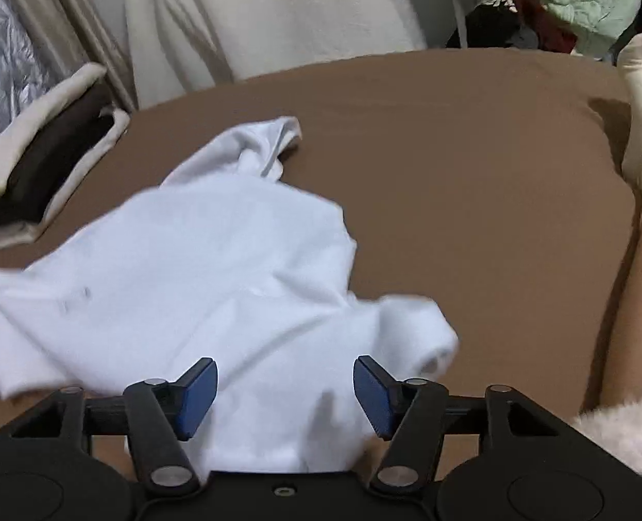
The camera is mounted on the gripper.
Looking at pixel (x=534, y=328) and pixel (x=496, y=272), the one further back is pixel (x=496, y=272).
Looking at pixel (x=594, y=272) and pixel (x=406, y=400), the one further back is pixel (x=594, y=272).
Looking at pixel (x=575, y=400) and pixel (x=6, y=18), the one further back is pixel (x=6, y=18).
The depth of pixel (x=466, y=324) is 0.22 metres.
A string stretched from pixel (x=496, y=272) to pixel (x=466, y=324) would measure 0.05 metres.
